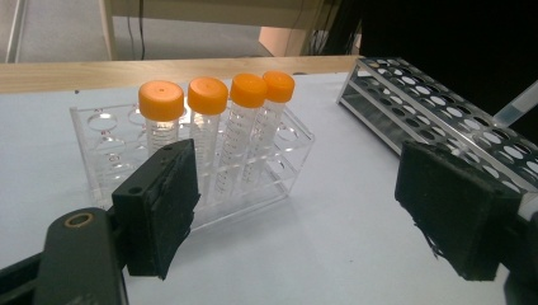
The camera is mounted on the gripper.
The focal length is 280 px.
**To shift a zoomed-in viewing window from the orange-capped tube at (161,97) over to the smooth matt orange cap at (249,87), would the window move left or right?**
right

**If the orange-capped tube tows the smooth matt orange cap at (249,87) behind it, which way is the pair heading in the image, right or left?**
left

